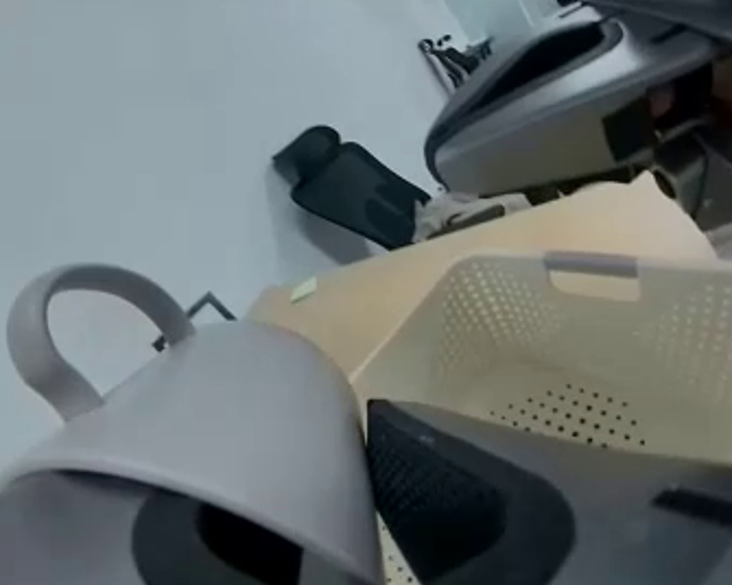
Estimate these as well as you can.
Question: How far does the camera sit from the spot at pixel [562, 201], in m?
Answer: 0.502 m.

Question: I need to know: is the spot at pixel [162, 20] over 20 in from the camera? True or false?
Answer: True.

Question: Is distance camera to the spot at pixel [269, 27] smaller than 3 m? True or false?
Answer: True.

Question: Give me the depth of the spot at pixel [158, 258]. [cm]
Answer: 79.6 cm.

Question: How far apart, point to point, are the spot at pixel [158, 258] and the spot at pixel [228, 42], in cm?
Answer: 98.2 cm.

